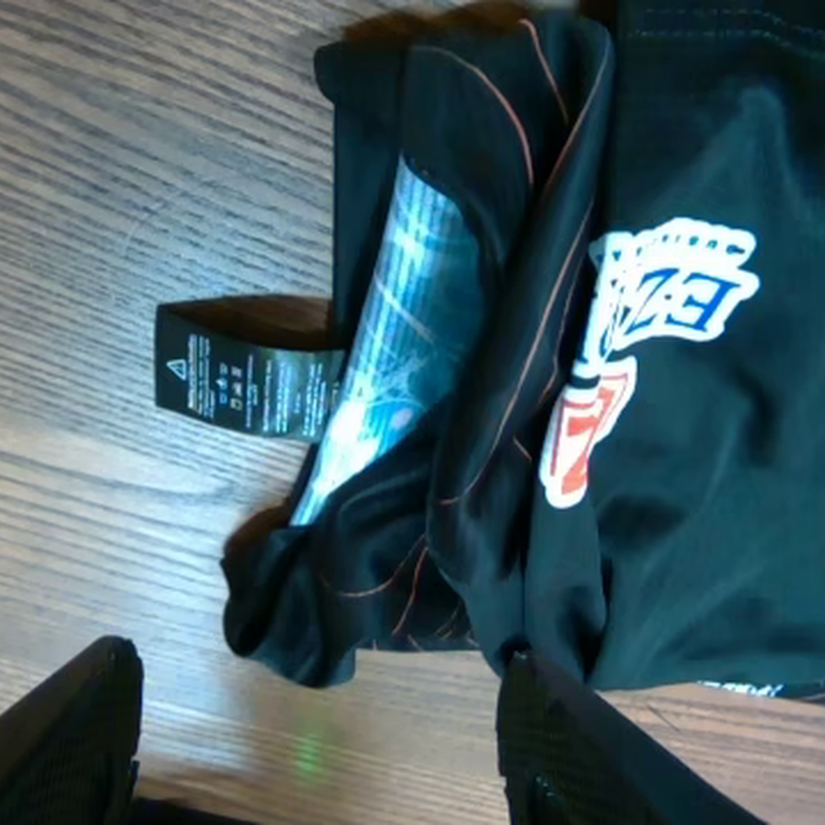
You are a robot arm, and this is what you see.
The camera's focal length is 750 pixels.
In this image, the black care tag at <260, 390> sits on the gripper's left.
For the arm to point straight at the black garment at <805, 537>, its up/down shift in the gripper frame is 0.03 m down.
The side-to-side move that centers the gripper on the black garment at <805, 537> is 0.12 m right.
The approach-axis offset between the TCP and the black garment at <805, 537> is 0.08 m.
